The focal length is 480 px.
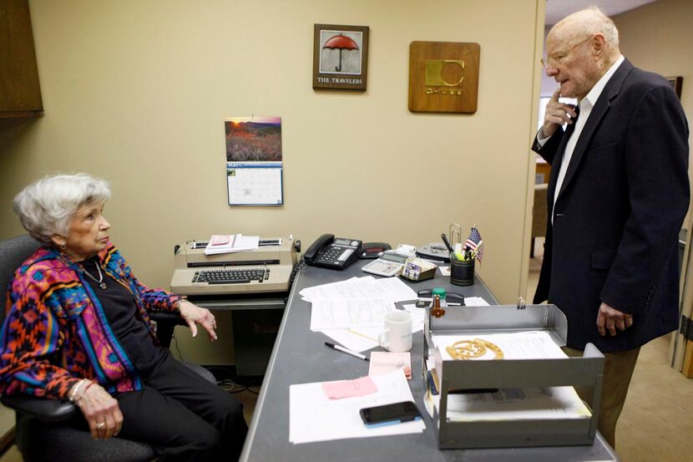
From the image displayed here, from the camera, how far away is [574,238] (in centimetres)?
155

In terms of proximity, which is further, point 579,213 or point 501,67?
point 501,67

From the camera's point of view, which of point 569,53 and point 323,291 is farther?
point 323,291

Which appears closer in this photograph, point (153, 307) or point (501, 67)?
point (153, 307)

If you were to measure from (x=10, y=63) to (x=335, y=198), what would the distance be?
168cm

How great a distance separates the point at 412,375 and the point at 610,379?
2.50 feet

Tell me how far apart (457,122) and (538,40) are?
59cm

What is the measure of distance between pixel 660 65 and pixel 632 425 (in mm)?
4253

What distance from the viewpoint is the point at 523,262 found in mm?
2781

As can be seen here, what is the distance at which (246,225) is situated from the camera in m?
2.66

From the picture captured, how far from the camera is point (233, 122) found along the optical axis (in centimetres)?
251

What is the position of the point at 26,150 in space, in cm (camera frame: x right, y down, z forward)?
(-169, -42, 253)

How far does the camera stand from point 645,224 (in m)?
1.36

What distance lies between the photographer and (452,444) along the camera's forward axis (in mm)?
989

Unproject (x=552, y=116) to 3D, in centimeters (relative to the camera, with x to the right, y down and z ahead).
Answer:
(76, -42, 177)

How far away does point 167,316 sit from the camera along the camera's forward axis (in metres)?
1.80

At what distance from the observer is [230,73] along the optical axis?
8.13ft

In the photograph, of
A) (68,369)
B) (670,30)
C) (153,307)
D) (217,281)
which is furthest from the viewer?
(670,30)

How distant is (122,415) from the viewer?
141cm

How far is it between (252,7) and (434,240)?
1.56 metres

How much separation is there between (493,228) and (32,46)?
8.45 feet

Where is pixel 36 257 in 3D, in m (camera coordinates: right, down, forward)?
(-0.95, 0.08, 1.47)

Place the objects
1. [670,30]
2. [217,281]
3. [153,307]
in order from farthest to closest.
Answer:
[670,30] → [217,281] → [153,307]
